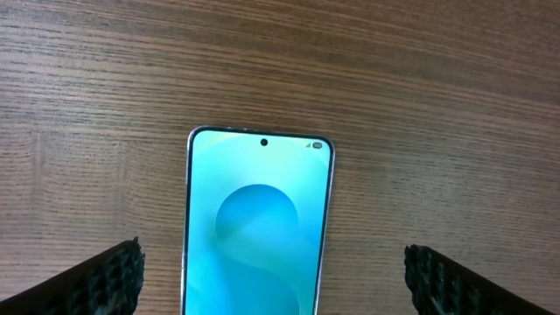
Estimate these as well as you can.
> To aim at the phone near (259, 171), where should the TCP go, across and up or down? (in millimetres) Roughly is fine.
9 millimeters left, 5 millimeters up.
> How far past the fingertips, in the pointing direction, is the phone?
Options: 52 millimeters | 33 millimeters | 21 millimeters | 82 millimeters
52 millimeters
